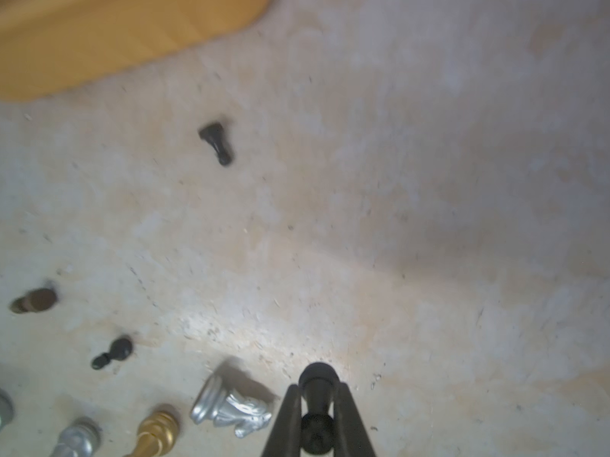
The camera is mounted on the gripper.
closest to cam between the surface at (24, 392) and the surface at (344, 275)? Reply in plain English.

The closer one is the surface at (344, 275).

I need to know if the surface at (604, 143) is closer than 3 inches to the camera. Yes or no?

No.

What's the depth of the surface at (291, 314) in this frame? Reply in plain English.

7.0 inches or so.

